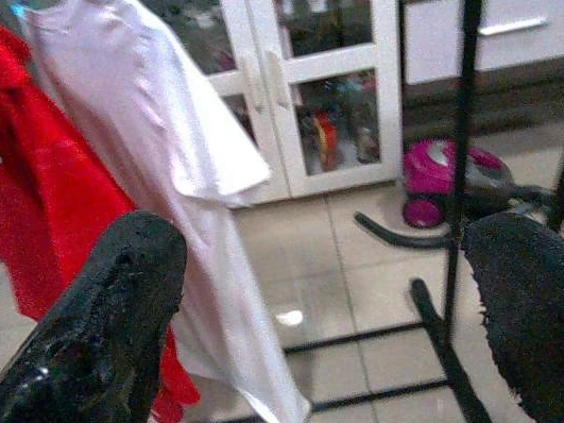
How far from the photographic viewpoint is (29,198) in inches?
17.14

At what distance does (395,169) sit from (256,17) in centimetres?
58.1

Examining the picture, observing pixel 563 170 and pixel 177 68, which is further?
pixel 563 170

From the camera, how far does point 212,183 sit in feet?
1.38

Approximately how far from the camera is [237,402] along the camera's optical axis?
0.88m

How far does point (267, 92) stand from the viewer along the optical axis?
111.9 cm

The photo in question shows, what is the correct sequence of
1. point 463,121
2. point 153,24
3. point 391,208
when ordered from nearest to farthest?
1. point 153,24
2. point 463,121
3. point 391,208

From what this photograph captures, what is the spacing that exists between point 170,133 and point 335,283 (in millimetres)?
759

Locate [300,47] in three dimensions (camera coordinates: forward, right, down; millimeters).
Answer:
(1089, 46, -420)

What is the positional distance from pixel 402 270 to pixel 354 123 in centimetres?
43.9

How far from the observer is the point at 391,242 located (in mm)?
1142

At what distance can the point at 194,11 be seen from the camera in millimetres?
1066

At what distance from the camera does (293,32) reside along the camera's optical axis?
3.515 feet

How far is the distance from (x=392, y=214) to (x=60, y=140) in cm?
99.0

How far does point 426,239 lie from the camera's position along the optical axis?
43.63 inches

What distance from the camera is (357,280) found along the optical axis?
107.1 cm

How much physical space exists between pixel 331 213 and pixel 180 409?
71.2cm

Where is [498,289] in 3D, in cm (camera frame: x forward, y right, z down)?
(9.2, 4.7, 1.7)

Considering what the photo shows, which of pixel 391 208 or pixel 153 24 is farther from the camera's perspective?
pixel 391 208

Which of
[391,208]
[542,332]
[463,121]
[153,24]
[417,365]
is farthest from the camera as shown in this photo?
[391,208]

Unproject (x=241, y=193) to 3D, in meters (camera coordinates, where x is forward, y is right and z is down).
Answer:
(0.433, -0.040, -0.018)

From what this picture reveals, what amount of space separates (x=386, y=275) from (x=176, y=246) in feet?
3.35

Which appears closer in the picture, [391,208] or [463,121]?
[463,121]
